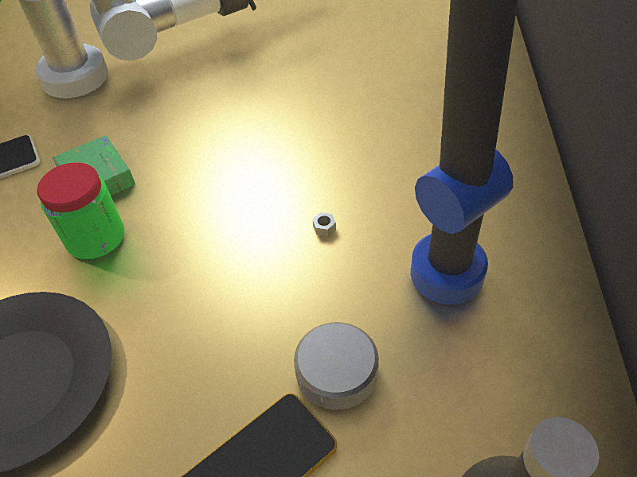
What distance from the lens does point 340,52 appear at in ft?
3.292

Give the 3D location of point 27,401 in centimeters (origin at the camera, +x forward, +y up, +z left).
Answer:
(63.6, -16.8, 29.9)

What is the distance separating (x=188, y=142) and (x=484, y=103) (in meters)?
0.500

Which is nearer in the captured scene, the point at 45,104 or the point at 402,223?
the point at 402,223

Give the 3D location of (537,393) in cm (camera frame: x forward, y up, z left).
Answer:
(61.8, -15.6, -21.8)

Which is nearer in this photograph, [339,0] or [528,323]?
[528,323]

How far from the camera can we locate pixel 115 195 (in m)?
0.823

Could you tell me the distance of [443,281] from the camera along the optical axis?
667 millimetres

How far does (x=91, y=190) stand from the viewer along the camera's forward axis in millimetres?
690

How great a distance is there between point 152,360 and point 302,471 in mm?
205

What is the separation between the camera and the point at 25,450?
59.3 cm

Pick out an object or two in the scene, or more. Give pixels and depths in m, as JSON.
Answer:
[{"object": "jar", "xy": [80, 210], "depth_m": 0.692}, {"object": "nut", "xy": [322, 219], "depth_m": 0.769}, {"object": "can", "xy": [336, 366], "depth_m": 0.610}]

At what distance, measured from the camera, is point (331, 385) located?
0.596 m

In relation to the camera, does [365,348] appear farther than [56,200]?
No

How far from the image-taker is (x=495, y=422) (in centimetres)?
60.1

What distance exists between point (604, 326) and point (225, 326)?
410mm

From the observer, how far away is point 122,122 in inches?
36.17

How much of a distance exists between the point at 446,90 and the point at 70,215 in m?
0.433
